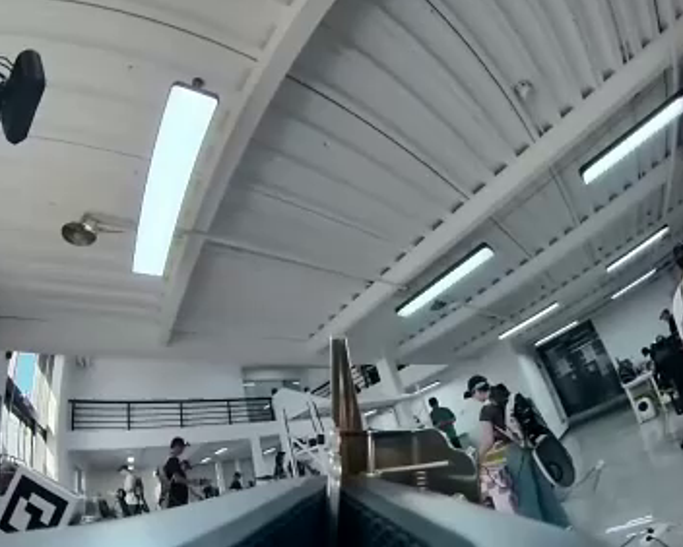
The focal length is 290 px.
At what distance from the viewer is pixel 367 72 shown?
1470 millimetres

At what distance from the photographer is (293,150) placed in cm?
172.9

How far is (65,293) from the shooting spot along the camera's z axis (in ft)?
6.225

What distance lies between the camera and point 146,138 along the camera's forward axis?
4.480 feet

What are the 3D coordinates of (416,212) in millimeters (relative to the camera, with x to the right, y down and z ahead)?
(621, -520, 2438)

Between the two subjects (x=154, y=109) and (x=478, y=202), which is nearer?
(x=154, y=109)

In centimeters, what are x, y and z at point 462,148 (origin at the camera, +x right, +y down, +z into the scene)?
(86.4, -92.1, 201.3)

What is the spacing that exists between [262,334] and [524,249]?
341.6cm

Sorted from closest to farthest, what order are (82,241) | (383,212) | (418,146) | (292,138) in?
(82,241), (292,138), (418,146), (383,212)

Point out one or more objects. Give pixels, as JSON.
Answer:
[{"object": "blade", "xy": [338, 402]}]

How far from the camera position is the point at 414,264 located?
275.3 cm

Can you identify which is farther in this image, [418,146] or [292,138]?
[418,146]

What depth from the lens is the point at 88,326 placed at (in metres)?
2.178

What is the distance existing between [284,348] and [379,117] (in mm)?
2809

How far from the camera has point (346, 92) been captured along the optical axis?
5.031 ft

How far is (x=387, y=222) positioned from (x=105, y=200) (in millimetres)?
2037

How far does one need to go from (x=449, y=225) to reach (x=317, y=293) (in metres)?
1.435

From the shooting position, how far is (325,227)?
2.314 m
